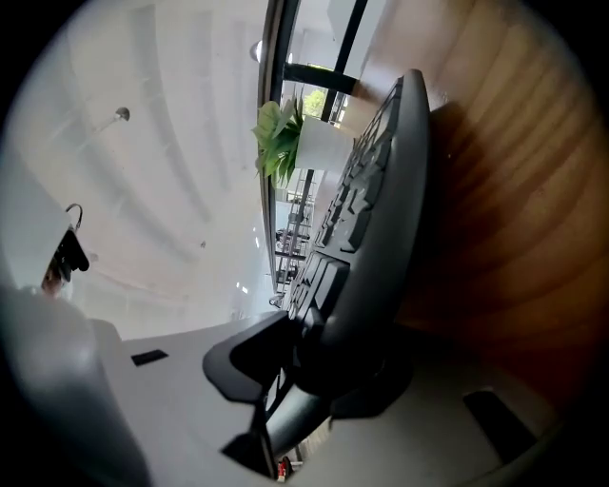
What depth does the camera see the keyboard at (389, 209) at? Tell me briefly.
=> About 0.2 feet.
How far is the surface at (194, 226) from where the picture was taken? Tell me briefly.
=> Close to 9.9 feet.
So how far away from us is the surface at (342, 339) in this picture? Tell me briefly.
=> Depth: 0.2 feet.
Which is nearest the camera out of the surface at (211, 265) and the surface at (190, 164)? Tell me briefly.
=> The surface at (190, 164) is nearer the lens.
